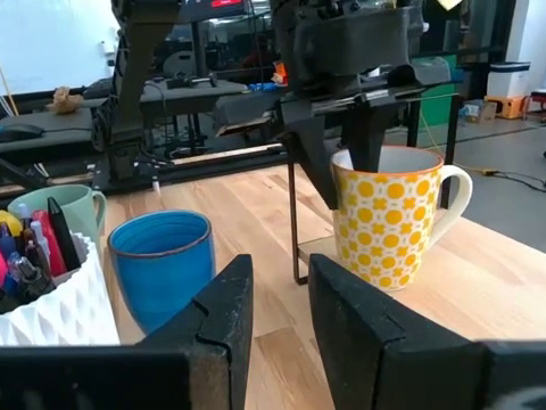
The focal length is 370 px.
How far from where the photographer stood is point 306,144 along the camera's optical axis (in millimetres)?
272

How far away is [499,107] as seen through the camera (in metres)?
4.478

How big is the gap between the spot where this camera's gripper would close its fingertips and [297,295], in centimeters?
28.9

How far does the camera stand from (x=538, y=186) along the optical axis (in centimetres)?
277.0

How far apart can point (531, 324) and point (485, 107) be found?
4918 millimetres

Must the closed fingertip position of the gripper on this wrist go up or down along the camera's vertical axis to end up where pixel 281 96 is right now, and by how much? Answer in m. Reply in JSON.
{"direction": "up", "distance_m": 0.096}

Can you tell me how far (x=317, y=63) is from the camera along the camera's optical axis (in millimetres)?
251

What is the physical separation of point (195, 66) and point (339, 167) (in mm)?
1369

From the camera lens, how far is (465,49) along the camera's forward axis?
14.046ft

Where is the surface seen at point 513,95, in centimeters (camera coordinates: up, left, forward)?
(124.3, -271.6, 433.3)

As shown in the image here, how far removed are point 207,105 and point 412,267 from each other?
82.5 centimetres

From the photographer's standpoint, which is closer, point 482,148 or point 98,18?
point 98,18

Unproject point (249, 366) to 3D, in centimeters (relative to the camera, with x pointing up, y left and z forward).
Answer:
(-13.2, 1.9, 30.3)

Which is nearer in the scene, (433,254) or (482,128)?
(433,254)

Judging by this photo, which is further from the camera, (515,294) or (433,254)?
(433,254)

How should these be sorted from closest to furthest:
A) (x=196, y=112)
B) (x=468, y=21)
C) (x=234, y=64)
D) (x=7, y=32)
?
1. (x=196, y=112)
2. (x=7, y=32)
3. (x=234, y=64)
4. (x=468, y=21)

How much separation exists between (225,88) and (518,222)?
2068mm

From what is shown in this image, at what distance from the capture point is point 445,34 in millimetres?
4179

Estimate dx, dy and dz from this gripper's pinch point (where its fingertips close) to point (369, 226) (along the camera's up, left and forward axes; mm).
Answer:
(3, -69, 176)

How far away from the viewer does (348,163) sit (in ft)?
1.056

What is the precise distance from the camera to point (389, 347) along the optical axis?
0.199 feet

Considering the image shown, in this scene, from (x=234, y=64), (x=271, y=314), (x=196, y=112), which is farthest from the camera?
(x=234, y=64)

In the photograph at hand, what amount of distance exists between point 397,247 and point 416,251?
1.9 cm

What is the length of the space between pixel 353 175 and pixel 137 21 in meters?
0.355

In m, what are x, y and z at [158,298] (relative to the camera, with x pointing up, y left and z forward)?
(-0.075, 0.091, 0.288)

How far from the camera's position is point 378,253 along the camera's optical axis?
0.294m

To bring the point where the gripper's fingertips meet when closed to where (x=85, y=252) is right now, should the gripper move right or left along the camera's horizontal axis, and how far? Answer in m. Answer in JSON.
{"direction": "left", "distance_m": 0.136}
